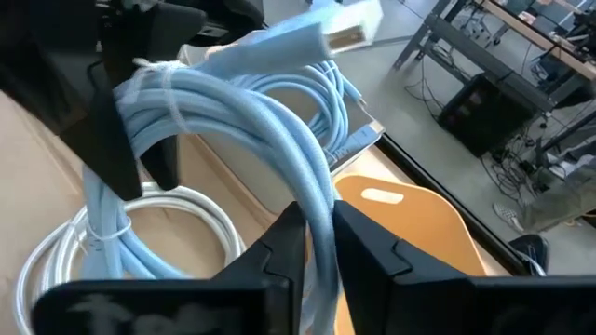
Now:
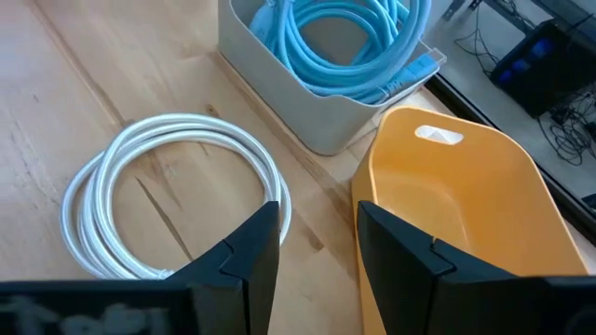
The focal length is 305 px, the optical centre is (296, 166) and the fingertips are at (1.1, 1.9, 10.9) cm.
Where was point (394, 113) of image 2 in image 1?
[342, 179]
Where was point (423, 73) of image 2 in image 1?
[366, 142]
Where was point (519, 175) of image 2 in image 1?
[449, 229]
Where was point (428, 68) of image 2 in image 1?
[371, 136]
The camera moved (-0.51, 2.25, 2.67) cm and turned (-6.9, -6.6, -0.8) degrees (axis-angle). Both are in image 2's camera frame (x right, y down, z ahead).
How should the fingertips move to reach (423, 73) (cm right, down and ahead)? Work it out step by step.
In image 1: (366, 142)
Lens distortion: small
With the camera's turn undone = (366, 142) rotated by (6.9, 6.6, 0.8) degrees = (406, 104)
Shift in y = 104 - 73 = 31 px
Pixels from centre = 104 - 166 = -62 px
Depth = (focal length × move down - pixels from centre × move ahead) / shift = (305 × 2.25 - (-62) × 2.67) / 31 = (686.25 - (-165.54)) / 31 = 851.79 / 31 = 27.5 cm
Right of the camera = (x - centre x) × depth / focal length = (423 - 296) × 27.5 / 305 = 11.5 cm
Down from the camera = (y - centre y) × depth / focal length = (73 - 166) × 27.5 / 305 = -8.4 cm
From the fingertips = (right, down, depth) - fingertips = (11.5, -8.4, 27.5) - (1.1, 1.9, 10.9) = (10.4, -10.3, 16.6) cm
Between the fingers? no
